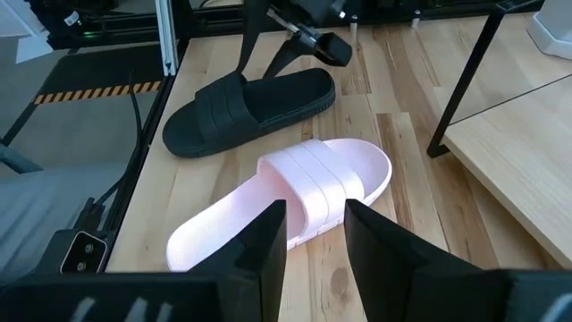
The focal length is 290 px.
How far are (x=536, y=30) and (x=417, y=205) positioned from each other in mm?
372

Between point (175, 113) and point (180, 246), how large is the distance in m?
0.201

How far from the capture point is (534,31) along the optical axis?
17.84 inches

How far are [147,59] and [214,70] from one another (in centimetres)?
15.0

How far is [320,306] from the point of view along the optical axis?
10.60 inches

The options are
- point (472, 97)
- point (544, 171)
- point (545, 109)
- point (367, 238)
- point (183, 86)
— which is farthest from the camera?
point (183, 86)

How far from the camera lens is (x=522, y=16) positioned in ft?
1.620

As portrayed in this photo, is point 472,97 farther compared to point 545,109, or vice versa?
point 472,97

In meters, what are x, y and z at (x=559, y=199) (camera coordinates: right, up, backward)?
(0.240, -0.033, -0.257)

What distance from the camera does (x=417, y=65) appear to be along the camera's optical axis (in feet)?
1.468

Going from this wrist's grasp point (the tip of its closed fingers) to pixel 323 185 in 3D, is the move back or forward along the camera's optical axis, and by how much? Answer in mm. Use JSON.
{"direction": "forward", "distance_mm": 164}

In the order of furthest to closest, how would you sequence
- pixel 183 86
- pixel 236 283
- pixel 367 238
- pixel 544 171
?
1. pixel 183 86
2. pixel 544 171
3. pixel 367 238
4. pixel 236 283

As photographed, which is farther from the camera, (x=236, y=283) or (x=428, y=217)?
(x=428, y=217)

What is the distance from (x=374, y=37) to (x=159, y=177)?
41.3cm

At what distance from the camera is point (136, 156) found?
395 mm

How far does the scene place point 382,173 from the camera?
312 millimetres

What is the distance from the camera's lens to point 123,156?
433mm

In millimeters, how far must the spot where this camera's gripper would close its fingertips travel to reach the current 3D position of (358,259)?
25

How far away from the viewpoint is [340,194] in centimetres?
27.7

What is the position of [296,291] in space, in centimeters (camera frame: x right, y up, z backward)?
(0.5, -12.4, -27.9)

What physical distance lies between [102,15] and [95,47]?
66 millimetres

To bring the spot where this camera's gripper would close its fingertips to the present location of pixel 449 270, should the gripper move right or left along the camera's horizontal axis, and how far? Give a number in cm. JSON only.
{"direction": "right", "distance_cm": 2.1}

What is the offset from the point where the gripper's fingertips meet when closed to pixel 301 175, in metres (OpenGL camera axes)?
(-0.001, 0.006, -0.169)

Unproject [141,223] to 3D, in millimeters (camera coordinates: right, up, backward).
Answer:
(-175, -71, -337)

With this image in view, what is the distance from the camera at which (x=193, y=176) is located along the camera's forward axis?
37.0 centimetres

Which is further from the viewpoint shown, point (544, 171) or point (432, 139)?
point (432, 139)

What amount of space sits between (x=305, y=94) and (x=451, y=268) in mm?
357
